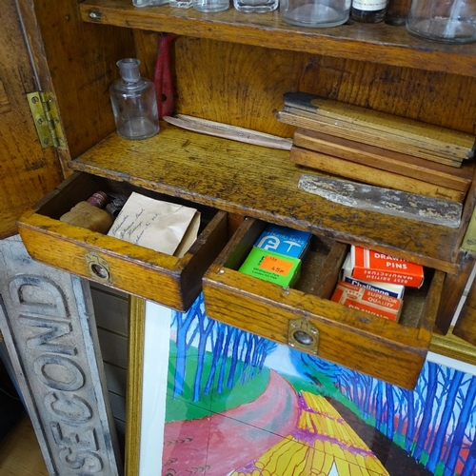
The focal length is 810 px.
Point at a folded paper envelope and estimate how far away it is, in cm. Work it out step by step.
Location: (156, 225)
Edge pixels: (116, 218), (197, 232)
Size in pixels = sqrt((197 - 116)^2 + (232 - 218)^2) = 82 px
Physical size ≈ 7.8 cm
Distance = focal length * physical size / size in pixels = 810 * 7.8 / 82 = 77.0 cm
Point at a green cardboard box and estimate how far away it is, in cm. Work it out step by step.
Location: (271, 267)
Edge pixels: (245, 261), (299, 273)
Size in pixels = sqrt((299 - 245)^2 + (273 - 261)^2) = 55 px
Physical size ≈ 4.9 cm
Distance = focal length * physical size / size in pixels = 810 * 4.9 / 55 = 72.2 cm
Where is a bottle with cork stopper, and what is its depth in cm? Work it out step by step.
Location: (90, 214)
Edge pixels: (60, 218), (107, 212)
Size in pixels = sqrt((107 - 60)^2 + (218 - 212)^2) = 47 px
Physical size ≈ 4.5 cm
Distance = focal length * physical size / size in pixels = 810 * 4.5 / 47 = 77.6 cm
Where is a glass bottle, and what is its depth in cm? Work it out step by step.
Location: (134, 102)
Edge pixels: (126, 58), (140, 138)
Size in pixels = sqrt((140 - 126)^2 + (138 - 58)^2) = 81 px
Physical size ≈ 8.4 cm
Distance = focal length * physical size / size in pixels = 810 * 8.4 / 81 = 84.0 cm
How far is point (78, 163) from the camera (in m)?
0.802
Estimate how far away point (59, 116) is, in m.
0.776
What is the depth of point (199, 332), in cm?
93.7
